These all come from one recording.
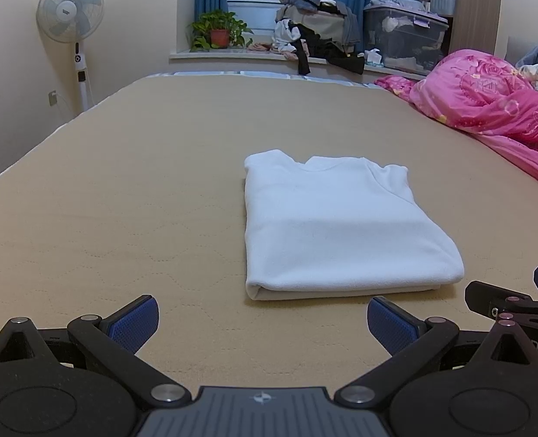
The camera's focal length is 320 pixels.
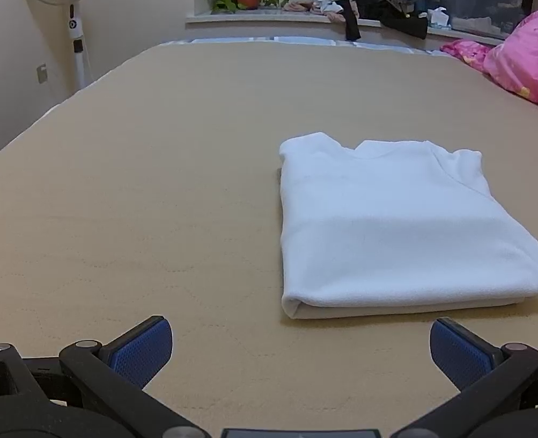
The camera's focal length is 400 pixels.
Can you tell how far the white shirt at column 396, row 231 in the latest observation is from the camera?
Roughly 34.3 centimeters.
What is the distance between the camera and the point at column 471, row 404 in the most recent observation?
The camera is 6.5 centimeters from the point at column 471, row 404 in the most recent observation.
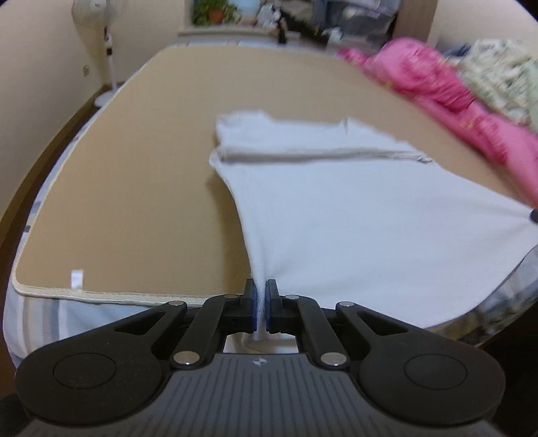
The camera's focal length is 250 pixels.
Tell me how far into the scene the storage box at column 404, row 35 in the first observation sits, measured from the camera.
I'd estimate 180.6 centimeters.
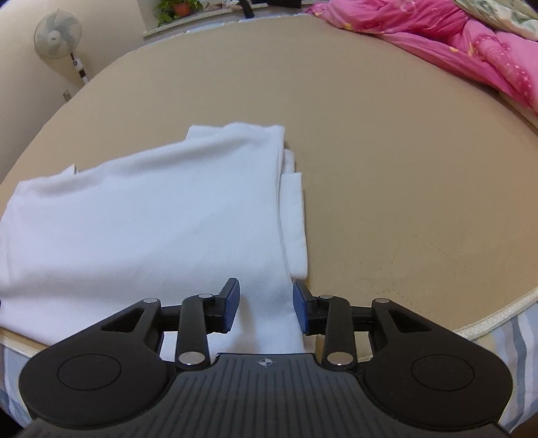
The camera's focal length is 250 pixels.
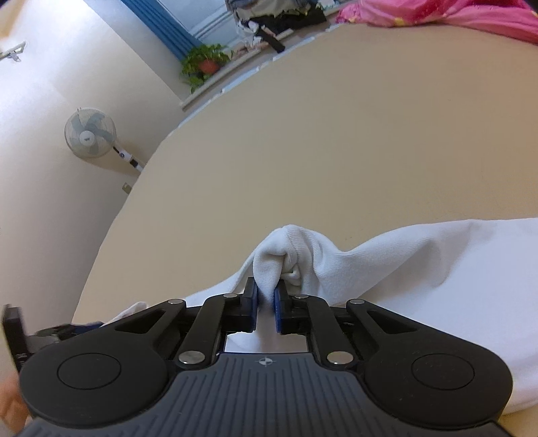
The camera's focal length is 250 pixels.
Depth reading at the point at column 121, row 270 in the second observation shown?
36.0 centimeters or so.
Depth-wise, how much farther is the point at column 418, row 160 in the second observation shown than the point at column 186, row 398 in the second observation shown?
by 19.8 centimeters
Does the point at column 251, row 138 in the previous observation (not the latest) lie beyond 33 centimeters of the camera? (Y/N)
N.
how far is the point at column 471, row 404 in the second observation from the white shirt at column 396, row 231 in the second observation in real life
I'd say 28.8 centimeters.
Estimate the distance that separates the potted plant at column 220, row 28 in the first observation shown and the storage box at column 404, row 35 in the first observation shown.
Around 129.7 centimeters.
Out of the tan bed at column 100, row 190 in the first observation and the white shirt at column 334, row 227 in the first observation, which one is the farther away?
The tan bed is the more distant one.
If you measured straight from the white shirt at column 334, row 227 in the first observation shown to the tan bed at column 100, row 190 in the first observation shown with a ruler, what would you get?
36.7 centimeters
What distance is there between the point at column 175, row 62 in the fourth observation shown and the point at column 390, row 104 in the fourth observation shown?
It comes to 67.1 centimeters.
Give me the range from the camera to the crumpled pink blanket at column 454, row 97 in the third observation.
85.8 centimeters or so.
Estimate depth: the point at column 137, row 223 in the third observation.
Its depth is about 36.9 centimeters.
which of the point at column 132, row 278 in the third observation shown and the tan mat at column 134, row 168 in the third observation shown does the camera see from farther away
The tan mat at column 134, row 168 in the third observation shown, I'd say.
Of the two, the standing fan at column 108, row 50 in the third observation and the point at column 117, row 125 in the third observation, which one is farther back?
The standing fan at column 108, row 50 in the third observation is further away.
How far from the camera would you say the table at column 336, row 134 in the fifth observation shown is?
Approximately 33.6 centimeters.
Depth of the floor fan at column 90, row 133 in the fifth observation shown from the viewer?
I'd estimate 141.8 centimeters.
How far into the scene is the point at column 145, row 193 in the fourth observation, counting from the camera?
It's 22.5 centimeters away.
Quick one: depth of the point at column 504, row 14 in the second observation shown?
It's roughly 174.5 centimeters from the lens.
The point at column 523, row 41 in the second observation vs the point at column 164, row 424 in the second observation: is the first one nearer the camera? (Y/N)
N.
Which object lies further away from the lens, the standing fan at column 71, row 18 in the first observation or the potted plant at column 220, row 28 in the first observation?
The potted plant.
